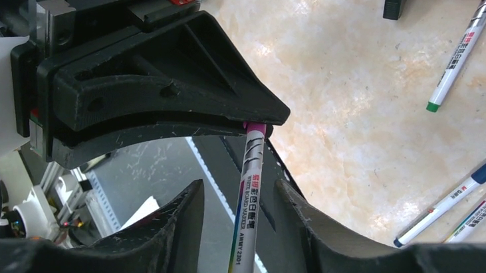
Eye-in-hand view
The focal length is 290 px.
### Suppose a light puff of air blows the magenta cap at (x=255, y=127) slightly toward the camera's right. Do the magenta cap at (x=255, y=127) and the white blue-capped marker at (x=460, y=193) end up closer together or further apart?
Closer together

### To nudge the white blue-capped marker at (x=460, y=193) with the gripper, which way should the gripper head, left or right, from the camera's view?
Right

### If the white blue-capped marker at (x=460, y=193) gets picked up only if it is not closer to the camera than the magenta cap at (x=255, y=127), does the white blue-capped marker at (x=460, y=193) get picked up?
Yes

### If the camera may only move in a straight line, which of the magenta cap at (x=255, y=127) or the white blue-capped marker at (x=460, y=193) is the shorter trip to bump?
The magenta cap

